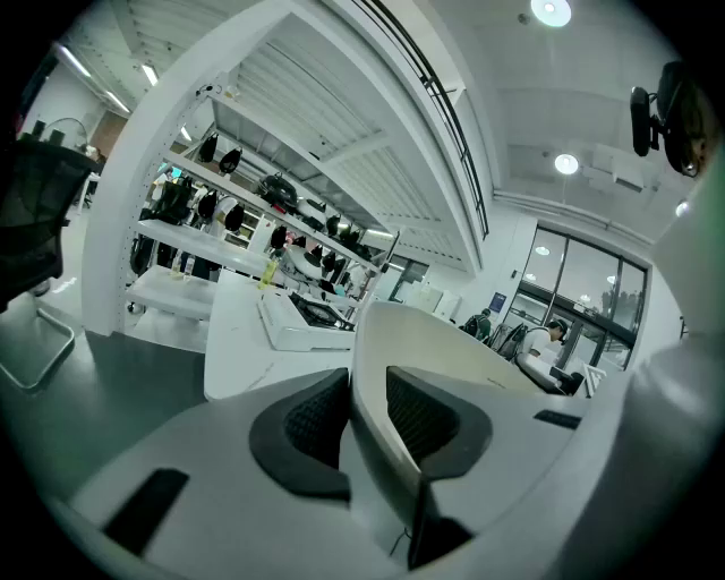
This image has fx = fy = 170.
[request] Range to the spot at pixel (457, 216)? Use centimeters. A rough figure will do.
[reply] 222 cm.
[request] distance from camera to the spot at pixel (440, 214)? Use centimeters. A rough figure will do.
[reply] I'd say 278 cm.
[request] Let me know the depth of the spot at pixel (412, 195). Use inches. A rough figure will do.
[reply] Depth: 103 in.
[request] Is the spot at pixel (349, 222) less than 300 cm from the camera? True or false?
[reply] true
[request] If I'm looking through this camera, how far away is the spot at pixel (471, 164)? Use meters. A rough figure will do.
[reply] 2.33 m from the camera.
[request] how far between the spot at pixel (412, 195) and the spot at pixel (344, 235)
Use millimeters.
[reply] About 1502 mm apart.
